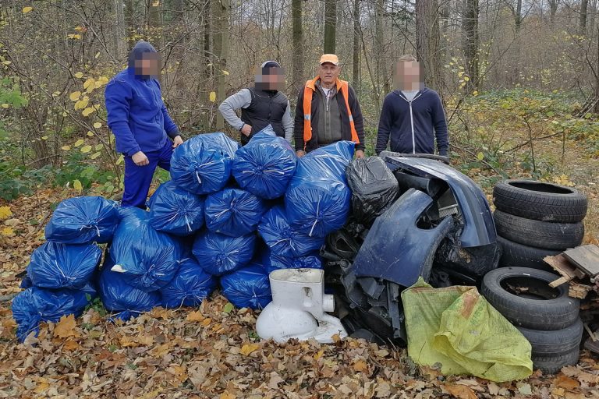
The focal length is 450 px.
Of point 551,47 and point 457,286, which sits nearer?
point 457,286

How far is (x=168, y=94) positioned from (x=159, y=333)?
5.14 m

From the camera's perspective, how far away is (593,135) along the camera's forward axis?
9.67 m

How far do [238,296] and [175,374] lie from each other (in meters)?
0.89

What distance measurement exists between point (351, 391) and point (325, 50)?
31.0 ft

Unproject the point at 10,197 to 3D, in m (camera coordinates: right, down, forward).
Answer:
(-4.16, -0.03, 6.53)

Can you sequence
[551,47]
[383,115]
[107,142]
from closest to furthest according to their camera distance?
[383,115] < [107,142] < [551,47]

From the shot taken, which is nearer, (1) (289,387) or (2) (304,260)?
(1) (289,387)

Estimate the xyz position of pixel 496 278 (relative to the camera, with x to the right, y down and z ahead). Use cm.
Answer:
(138, 55, 317)

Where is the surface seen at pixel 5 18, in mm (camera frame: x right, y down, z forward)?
(-4716, -2904, 7266)

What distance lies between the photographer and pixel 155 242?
356 cm

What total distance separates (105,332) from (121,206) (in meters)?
1.09

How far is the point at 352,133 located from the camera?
471cm

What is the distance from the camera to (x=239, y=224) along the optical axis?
357 centimetres

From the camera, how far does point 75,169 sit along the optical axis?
23.6 feet

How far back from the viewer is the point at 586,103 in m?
11.5

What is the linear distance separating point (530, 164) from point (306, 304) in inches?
227

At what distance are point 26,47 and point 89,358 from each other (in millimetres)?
5868

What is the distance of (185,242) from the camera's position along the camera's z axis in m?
3.85

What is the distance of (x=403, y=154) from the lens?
13.5ft

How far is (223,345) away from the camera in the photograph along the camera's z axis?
10.8ft

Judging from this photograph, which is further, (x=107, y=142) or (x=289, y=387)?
(x=107, y=142)

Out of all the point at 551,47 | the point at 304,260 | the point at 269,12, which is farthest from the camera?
the point at 551,47
